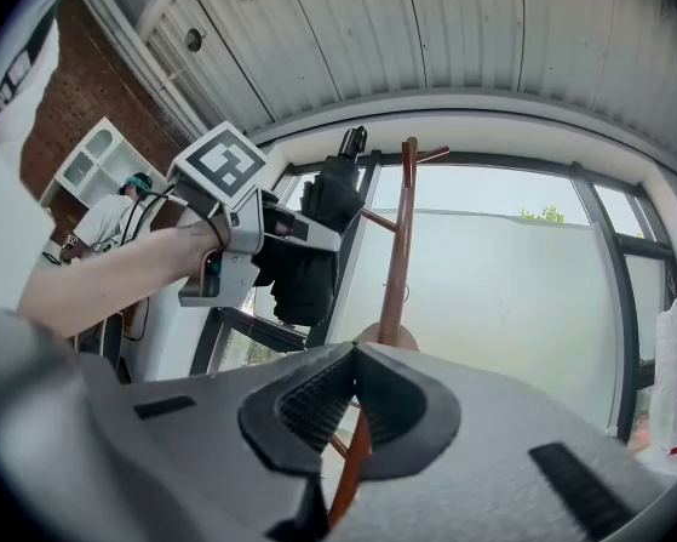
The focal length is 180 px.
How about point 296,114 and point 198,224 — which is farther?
point 296,114

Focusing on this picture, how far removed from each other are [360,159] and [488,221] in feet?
3.66

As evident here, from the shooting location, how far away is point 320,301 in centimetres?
22.6

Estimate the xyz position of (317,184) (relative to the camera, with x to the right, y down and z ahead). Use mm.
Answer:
(-28, -111, 222)

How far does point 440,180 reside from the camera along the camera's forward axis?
1076 millimetres

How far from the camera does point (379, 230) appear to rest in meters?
1.09

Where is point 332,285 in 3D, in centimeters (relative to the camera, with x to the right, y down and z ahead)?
(-0.8, 1.9, 24.2)

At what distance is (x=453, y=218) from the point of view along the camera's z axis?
0.92m

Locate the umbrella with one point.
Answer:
(325,221)

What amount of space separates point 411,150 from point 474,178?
1.09m

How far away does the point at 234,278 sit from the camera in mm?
159

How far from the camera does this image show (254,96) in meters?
1.29

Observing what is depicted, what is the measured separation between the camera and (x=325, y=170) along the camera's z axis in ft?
0.77

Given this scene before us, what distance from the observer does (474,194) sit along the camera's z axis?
0.94 m

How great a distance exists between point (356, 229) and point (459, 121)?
102.8cm

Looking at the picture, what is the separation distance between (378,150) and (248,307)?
1.64m

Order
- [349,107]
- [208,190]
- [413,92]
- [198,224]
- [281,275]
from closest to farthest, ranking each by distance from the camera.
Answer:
[208,190], [198,224], [281,275], [413,92], [349,107]

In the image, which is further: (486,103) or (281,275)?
(486,103)
